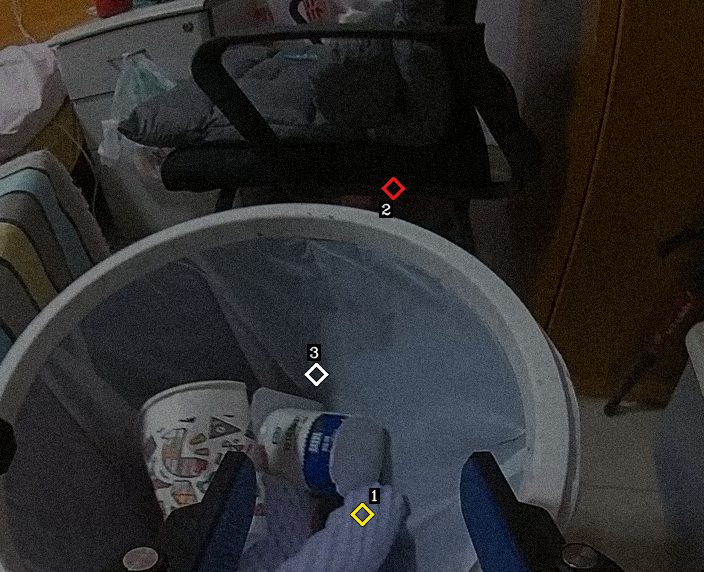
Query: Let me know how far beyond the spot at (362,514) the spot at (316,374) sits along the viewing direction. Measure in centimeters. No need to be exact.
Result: Depth difference is 9 cm.
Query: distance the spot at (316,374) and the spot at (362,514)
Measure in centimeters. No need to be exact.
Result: That's roughly 10 cm.
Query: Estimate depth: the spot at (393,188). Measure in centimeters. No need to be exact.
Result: 56 cm or so.
